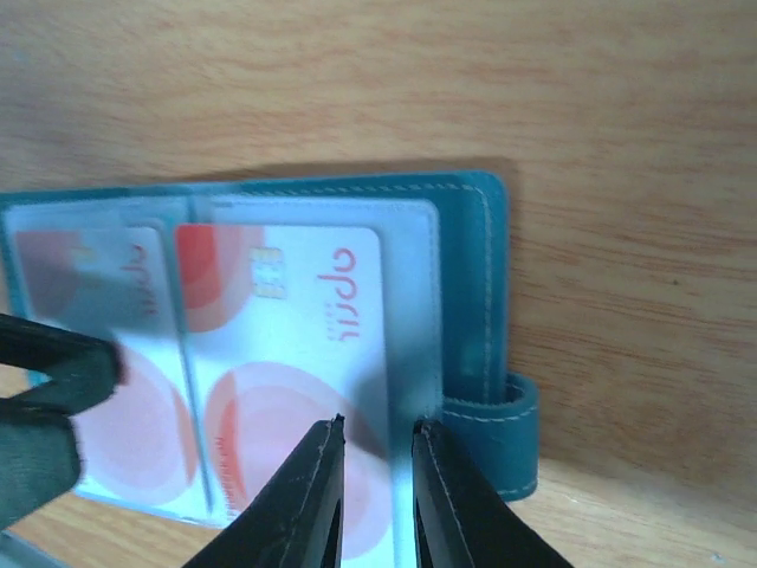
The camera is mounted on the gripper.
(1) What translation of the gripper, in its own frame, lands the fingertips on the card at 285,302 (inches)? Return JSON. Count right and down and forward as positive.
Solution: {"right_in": -0.8, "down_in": -0.9, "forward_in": 0.7}
